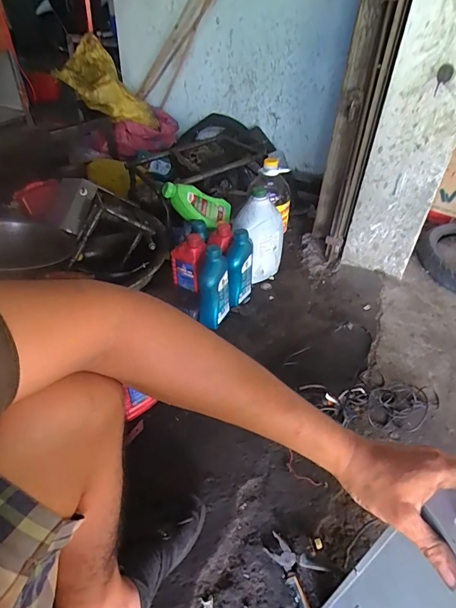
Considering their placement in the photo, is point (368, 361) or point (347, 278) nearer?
point (368, 361)

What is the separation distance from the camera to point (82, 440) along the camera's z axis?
0.303 m

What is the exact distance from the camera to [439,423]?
2.963 ft

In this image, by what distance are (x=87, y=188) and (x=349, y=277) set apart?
2.910ft

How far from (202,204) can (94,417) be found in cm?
96.2

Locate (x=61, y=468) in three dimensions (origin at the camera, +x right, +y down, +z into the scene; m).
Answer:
(-0.127, 0.125, 0.290)

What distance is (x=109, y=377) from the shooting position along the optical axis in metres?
0.327

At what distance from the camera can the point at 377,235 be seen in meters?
1.273

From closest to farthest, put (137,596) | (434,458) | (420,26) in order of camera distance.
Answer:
(434,458), (137,596), (420,26)

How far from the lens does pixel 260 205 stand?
117.1 centimetres

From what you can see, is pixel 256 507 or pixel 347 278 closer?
pixel 256 507

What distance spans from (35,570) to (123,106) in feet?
5.587

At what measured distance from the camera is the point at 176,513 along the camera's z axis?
0.678 meters

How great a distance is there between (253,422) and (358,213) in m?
1.070

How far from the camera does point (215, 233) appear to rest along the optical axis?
1168mm

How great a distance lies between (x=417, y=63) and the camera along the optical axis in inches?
37.94

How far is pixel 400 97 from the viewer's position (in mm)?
1025

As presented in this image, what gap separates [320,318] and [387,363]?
0.758 feet

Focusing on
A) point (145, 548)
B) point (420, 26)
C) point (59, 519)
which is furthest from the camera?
point (420, 26)

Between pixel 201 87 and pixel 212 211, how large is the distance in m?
0.977

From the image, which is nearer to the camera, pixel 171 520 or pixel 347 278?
pixel 171 520

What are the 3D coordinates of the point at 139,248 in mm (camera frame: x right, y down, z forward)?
(-268, -168, 1158)

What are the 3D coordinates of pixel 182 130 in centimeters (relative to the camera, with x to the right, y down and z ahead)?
(-22.3, -84.5, 185.4)
